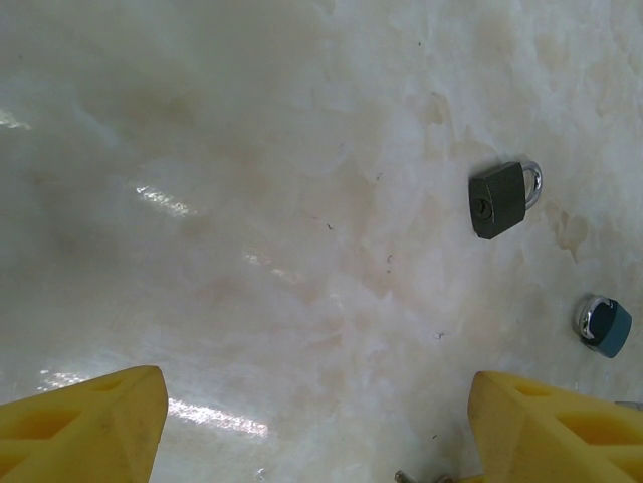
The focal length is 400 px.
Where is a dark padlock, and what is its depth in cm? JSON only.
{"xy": [501, 199], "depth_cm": 19.0}
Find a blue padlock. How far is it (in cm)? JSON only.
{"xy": [603, 325], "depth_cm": 28.0}
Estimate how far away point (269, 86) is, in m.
0.135
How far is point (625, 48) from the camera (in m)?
0.247
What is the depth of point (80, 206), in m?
0.113
